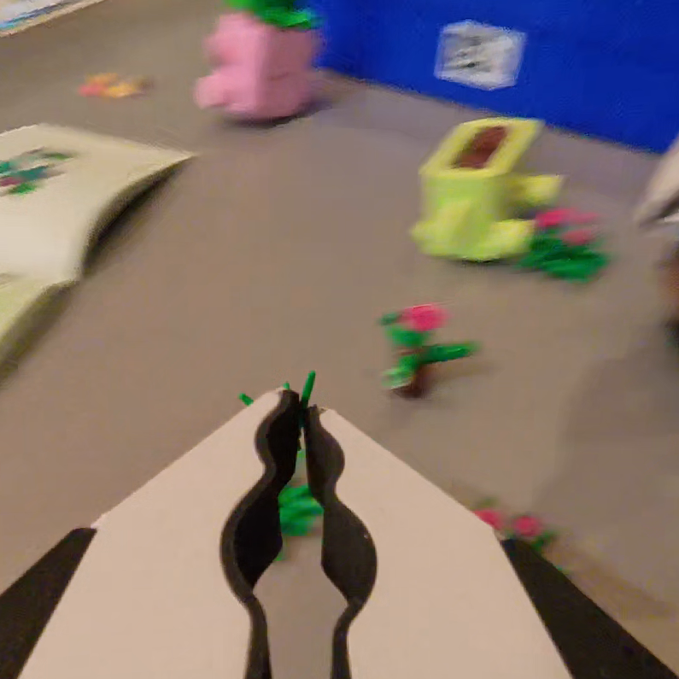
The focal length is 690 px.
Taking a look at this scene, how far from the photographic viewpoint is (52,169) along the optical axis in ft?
1.202

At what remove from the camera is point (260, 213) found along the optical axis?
382mm

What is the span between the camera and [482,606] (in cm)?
8.0

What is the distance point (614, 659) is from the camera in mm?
73

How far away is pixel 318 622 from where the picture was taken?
20.4 centimetres

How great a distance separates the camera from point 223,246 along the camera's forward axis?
1.172 feet

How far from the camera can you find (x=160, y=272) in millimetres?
338

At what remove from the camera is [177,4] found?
0.600 meters

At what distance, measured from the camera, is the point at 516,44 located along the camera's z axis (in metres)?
0.455
